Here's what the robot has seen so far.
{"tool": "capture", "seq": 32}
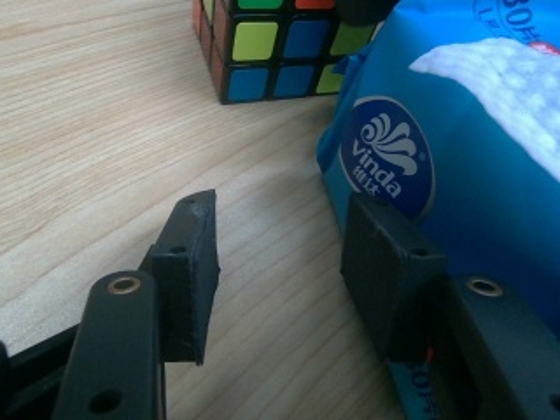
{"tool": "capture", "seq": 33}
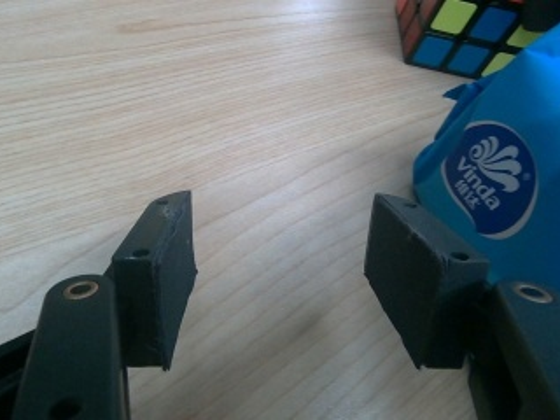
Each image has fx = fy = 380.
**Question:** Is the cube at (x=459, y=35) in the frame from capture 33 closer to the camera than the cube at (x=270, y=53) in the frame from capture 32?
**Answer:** No

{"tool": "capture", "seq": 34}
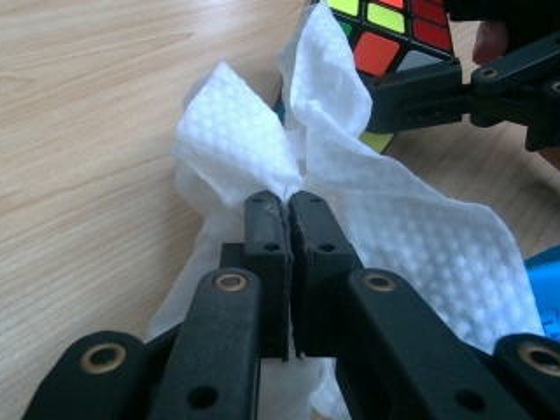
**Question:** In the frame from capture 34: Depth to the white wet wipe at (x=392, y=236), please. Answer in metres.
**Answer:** Approximately 0.102 metres

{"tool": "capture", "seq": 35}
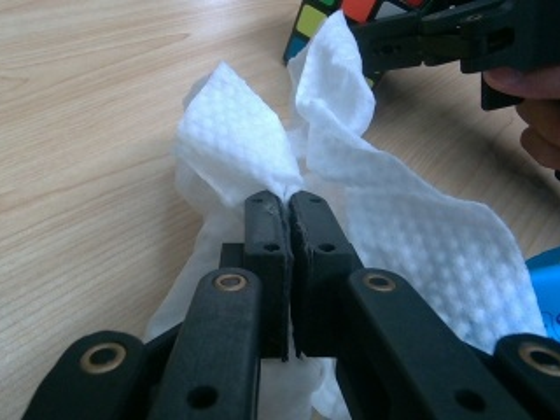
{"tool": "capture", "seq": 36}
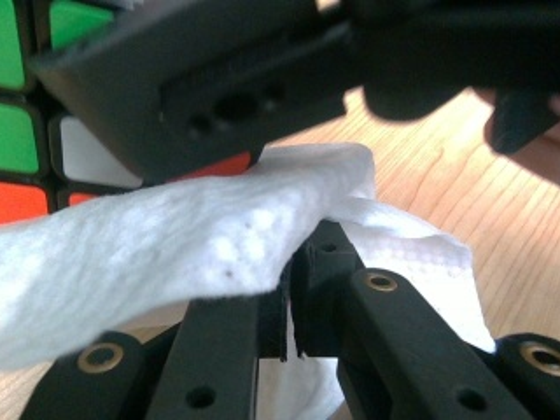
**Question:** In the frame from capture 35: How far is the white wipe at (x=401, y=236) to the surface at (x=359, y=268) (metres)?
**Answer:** Approximately 0.033 metres

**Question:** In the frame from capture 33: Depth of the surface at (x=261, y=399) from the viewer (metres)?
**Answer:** Approximately 0.103 metres

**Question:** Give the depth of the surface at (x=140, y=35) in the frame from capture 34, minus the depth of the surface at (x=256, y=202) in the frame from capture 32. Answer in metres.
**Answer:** 0.072 metres

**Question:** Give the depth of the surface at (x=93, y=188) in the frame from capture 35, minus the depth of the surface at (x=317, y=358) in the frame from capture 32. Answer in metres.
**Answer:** 0.037 metres

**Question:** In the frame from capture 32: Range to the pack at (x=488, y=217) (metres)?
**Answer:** Approximately 0.077 metres

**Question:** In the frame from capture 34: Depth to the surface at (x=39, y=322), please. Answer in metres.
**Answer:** Approximately 0.111 metres

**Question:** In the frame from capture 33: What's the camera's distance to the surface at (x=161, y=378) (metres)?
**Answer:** Approximately 0.099 metres

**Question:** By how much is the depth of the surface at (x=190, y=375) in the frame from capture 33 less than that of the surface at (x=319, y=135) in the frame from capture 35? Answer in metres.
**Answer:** 0.032 metres

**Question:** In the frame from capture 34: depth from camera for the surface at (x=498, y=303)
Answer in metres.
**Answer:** Approximately 0.085 metres

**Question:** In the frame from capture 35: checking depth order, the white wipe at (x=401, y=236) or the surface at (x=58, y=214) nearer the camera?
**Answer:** The white wipe at (x=401, y=236)

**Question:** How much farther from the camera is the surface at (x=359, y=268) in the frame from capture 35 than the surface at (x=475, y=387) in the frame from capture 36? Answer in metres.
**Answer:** 0.022 metres

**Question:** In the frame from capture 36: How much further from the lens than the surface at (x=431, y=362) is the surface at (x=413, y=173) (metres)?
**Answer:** Approximately 0.168 metres

